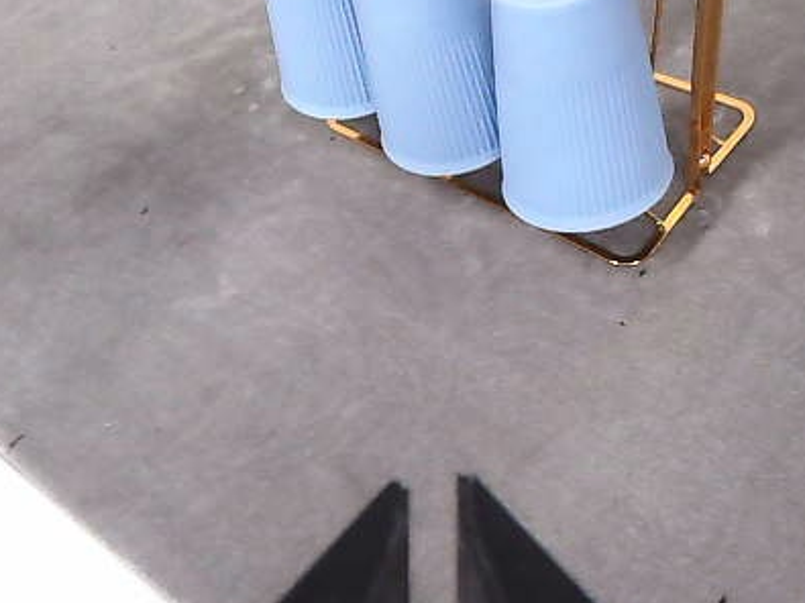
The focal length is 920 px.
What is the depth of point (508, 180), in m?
0.432
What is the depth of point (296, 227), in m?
0.527
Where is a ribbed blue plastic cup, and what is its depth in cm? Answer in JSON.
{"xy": [581, 125], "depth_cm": 38.6}
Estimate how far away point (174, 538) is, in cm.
42.1
